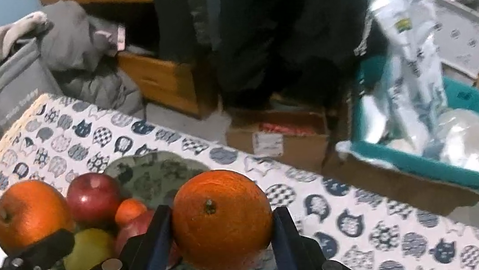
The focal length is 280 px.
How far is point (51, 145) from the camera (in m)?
0.45
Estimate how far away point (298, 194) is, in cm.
33.0
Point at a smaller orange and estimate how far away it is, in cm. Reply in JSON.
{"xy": [132, 208], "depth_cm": 32.6}
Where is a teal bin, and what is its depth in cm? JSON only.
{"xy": [411, 165], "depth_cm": 39.9}
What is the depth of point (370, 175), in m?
0.46
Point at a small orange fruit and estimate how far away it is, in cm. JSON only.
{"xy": [222, 222], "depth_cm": 9.7}
